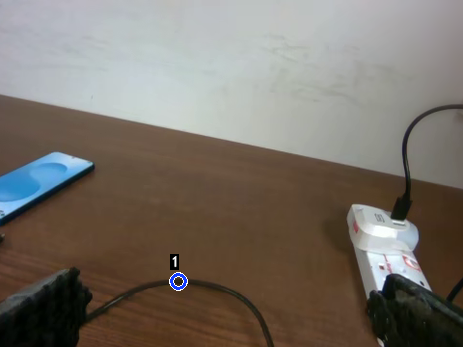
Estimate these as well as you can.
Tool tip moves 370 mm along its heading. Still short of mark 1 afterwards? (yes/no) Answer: No.
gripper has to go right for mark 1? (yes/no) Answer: No.
